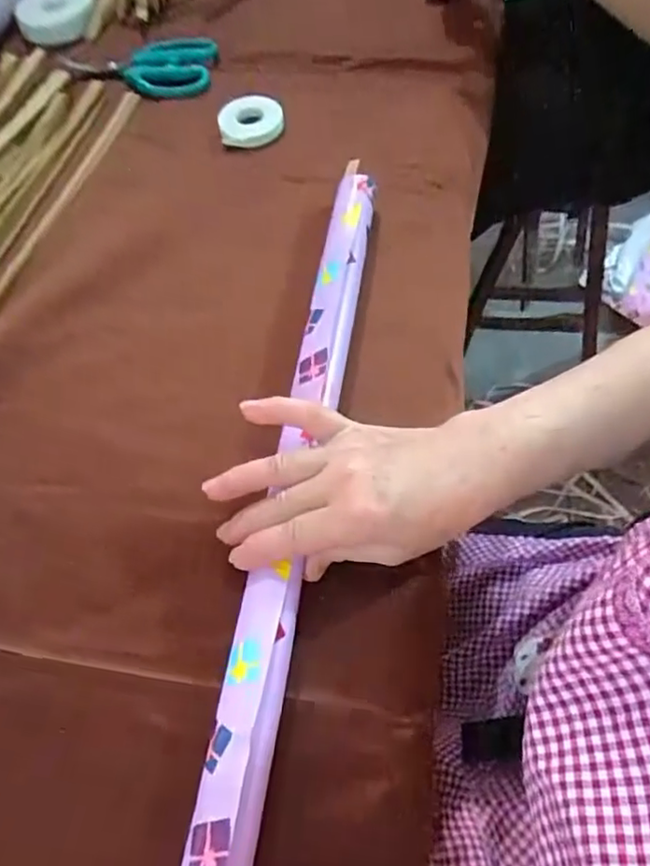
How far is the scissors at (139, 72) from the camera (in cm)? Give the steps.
Opposite edges: (61, 66), (219, 51)
Real span parallel to the image plane ≈ 15.8 cm
Span in the image = sqrt((219 - 61)^2 + (66 - 51)^2) = 159 px
Focal length ≈ 620 px
Depth = focal length * real span / span in the image = 620 * 15.8 / 159 = 61.6 cm
